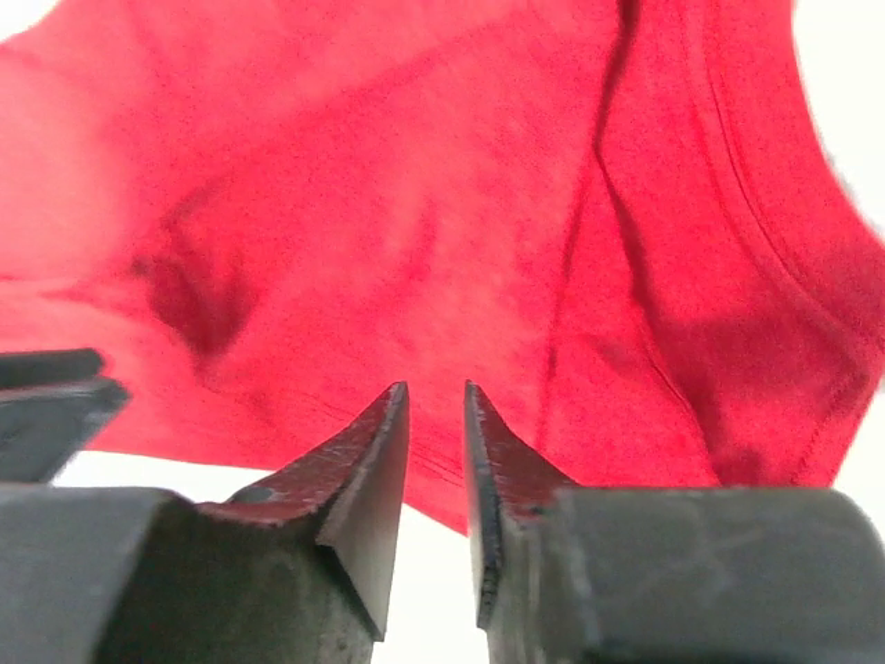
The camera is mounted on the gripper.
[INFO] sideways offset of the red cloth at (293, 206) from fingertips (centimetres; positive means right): -6
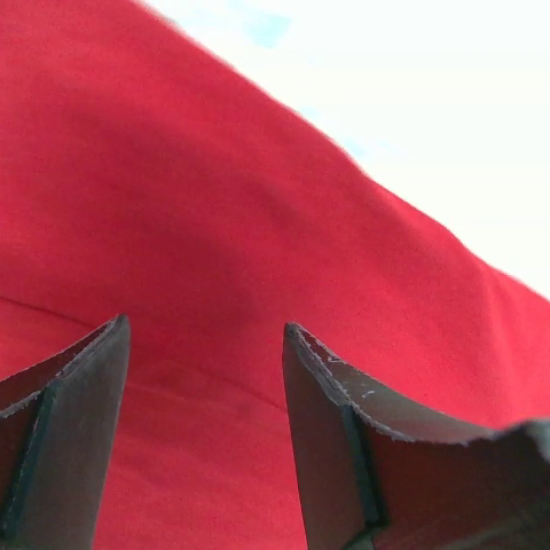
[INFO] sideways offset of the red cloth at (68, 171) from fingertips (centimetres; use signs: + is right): -5
